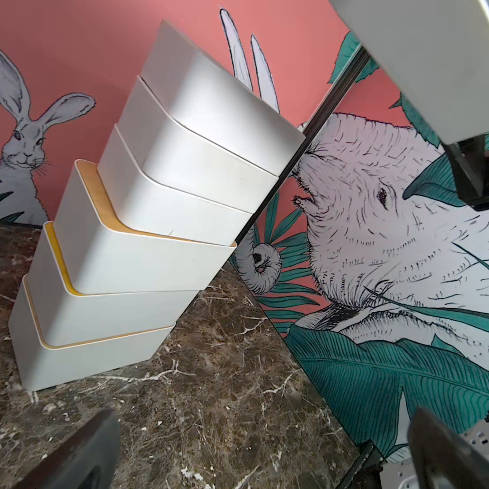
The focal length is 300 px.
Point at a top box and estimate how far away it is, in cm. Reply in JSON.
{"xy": [208, 101], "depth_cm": 28.0}
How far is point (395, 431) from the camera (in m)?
0.763
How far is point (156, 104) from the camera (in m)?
0.293
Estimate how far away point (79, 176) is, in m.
0.344
